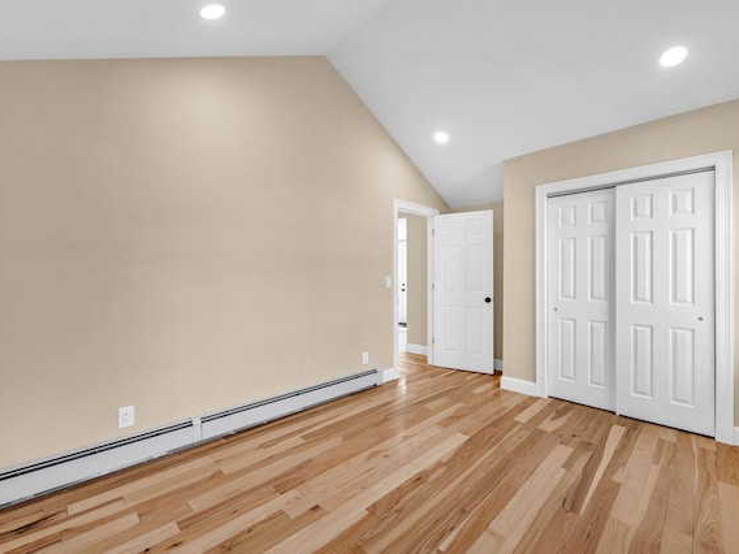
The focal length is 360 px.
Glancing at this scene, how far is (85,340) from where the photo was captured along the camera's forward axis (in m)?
2.26

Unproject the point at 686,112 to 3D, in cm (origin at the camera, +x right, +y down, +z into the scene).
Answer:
(240, -125, 270)

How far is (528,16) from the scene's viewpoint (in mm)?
2497

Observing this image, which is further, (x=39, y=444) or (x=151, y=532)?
(x=39, y=444)

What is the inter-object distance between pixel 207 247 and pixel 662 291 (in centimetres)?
356

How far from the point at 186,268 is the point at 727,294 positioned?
388 centimetres

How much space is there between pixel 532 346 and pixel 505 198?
156cm

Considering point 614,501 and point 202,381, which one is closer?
point 614,501

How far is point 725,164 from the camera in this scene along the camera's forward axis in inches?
99.8

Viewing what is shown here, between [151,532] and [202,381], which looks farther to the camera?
[202,381]

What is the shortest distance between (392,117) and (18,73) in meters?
2.90

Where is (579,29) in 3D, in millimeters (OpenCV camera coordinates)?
(1437, -1692, 2454)

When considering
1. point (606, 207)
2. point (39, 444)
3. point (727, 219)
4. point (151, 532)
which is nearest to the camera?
point (151, 532)

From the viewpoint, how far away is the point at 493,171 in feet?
13.3

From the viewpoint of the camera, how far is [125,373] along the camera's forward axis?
241 centimetres

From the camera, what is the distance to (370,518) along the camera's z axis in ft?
5.99

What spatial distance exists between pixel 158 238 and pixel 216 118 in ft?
3.36

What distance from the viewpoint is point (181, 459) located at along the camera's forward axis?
2.46 meters

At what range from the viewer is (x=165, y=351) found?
2565mm

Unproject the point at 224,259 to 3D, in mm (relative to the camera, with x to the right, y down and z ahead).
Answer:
(-1117, -136, 2848)

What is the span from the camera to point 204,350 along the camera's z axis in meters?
2.75

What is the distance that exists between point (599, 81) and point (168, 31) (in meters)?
3.00

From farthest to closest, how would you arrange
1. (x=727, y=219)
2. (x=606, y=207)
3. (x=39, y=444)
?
1. (x=606, y=207)
2. (x=727, y=219)
3. (x=39, y=444)
